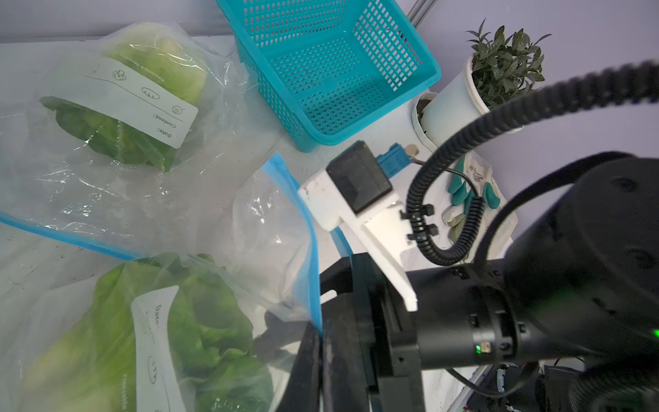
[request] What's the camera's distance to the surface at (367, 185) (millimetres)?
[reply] 123 mm
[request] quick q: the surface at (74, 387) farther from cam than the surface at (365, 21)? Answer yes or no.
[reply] No
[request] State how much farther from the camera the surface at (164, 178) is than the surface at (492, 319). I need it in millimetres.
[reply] 185 mm
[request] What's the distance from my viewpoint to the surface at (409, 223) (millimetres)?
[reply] 121 mm
